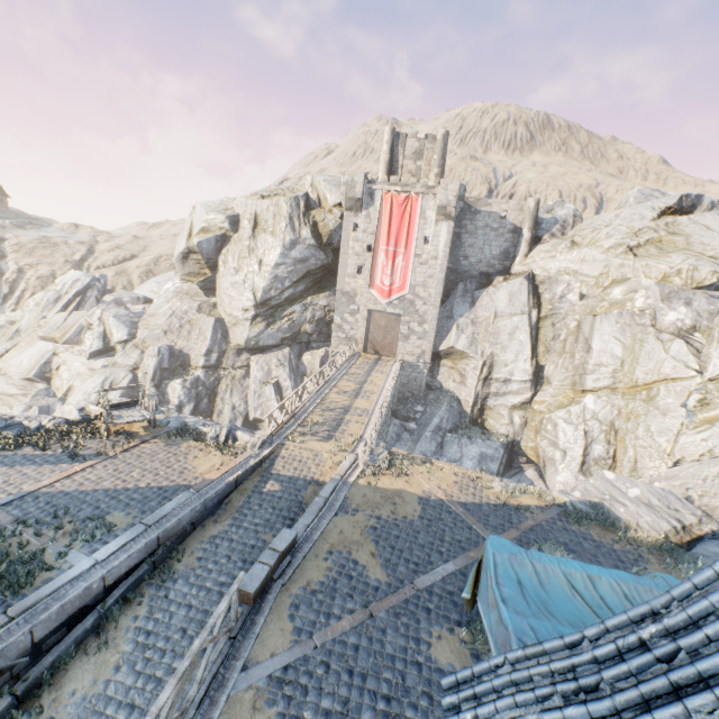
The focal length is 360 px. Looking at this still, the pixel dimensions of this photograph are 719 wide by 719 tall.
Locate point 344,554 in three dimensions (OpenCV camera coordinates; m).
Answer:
(-0.41, 5.33, 9.83)

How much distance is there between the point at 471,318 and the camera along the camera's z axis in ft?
101

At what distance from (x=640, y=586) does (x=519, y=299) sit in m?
25.9

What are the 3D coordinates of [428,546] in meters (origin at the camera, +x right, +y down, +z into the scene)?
(2.01, 5.46, 10.48)

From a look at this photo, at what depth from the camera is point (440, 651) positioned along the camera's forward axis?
24.9 feet

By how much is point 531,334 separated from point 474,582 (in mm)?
24621

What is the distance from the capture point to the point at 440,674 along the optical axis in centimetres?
714

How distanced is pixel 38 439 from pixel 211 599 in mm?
9512

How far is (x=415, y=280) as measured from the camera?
99.1ft

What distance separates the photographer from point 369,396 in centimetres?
2183

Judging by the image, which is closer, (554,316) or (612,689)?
(612,689)

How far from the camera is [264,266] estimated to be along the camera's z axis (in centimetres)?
3234

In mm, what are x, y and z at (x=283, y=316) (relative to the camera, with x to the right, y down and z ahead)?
(-7020, -4004, 33281)

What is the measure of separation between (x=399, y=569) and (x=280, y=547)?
3210mm

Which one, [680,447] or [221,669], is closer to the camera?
[221,669]

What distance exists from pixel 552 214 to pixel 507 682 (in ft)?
118

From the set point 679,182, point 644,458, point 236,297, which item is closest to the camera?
point 644,458

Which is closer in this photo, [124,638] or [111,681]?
[111,681]

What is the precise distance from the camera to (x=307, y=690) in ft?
21.7

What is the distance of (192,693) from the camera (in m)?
6.18

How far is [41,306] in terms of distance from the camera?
38.3 meters

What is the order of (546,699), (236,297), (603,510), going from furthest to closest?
(236,297), (603,510), (546,699)

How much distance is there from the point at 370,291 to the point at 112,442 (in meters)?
22.3
